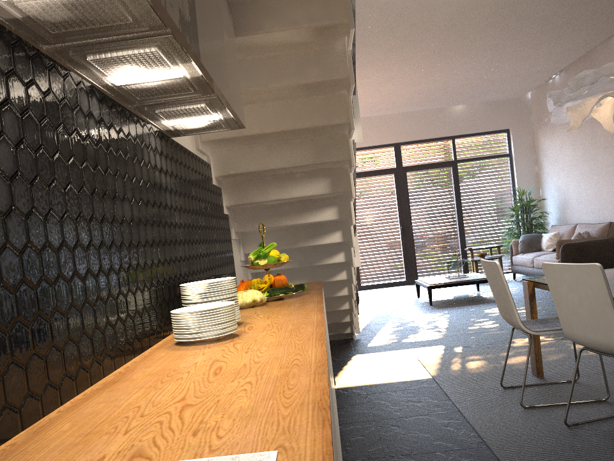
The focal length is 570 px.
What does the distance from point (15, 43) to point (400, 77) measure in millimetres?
7892

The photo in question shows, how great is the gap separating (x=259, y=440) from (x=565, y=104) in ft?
10.6

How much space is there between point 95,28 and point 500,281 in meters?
2.86

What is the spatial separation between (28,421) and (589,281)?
2.49 metres

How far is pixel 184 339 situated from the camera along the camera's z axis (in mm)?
1886

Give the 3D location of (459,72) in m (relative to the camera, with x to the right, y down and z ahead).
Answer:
(2.32, -2.39, 8.78)

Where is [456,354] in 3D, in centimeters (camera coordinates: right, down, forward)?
(134, 111, 501)

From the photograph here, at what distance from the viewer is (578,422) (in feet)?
10.00

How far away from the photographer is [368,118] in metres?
11.6

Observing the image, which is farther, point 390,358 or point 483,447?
point 390,358

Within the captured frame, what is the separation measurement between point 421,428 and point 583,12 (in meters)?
5.68

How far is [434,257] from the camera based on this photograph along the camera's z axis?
461 inches

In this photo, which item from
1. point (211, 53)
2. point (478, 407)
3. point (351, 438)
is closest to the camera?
point (211, 53)

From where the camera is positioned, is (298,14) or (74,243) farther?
(298,14)

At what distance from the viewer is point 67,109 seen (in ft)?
4.87

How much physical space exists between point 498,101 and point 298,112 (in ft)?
30.7

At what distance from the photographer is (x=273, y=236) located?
4410 millimetres

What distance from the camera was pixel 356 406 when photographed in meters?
3.84

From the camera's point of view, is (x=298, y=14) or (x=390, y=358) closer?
(x=298, y=14)

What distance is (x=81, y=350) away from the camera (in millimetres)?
1365

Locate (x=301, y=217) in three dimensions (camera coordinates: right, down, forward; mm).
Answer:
(-42, -91, 4112)

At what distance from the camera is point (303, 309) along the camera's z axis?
2.44 m

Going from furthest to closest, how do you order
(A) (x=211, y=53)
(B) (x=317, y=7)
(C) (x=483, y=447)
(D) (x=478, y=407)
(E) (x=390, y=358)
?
(E) (x=390, y=358) → (D) (x=478, y=407) → (C) (x=483, y=447) → (B) (x=317, y=7) → (A) (x=211, y=53)
